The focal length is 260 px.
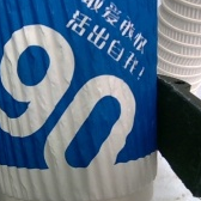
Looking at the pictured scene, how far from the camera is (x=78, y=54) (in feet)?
0.256

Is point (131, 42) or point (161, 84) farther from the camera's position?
point (161, 84)

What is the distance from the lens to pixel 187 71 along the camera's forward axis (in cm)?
33.8

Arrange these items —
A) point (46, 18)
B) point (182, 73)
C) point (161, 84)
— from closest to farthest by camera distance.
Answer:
point (46, 18), point (161, 84), point (182, 73)

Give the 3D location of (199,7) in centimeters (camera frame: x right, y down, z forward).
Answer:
(9.3, -9.0, 28.0)

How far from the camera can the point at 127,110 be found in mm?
87

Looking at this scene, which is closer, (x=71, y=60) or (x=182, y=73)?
(x=71, y=60)

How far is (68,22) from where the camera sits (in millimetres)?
76

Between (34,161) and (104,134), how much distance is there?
0.024m

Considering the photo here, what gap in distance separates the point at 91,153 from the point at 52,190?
0.058 feet

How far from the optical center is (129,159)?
8.9cm

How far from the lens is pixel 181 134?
3.76 inches

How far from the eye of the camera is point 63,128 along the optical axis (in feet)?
0.262

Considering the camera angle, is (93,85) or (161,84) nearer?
(93,85)

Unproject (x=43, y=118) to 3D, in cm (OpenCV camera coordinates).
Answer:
(-1.8, 0.6, 7.9)

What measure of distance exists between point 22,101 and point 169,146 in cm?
5.6

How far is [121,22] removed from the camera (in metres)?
0.082

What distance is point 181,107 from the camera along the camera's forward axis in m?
0.095

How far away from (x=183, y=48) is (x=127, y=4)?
249 mm

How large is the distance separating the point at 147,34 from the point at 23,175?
62 mm

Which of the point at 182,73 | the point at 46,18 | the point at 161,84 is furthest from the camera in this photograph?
the point at 182,73

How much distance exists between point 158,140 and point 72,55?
0.164ft

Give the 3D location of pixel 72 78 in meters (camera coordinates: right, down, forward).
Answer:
(-0.009, -0.007, 0.078)
